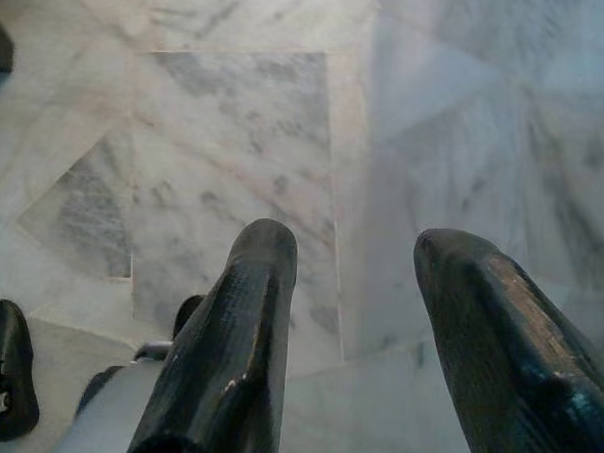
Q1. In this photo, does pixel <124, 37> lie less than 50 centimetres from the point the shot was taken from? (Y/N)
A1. N

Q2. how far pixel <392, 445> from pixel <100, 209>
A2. 57.9 centimetres

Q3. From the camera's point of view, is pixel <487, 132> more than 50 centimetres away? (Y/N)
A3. Y

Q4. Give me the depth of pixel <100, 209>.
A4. 63.5 centimetres

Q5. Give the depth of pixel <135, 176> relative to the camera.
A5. 64.3 centimetres

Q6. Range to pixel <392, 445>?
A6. 64.3 centimetres

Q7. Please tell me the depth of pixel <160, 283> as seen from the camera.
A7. 63.3 centimetres

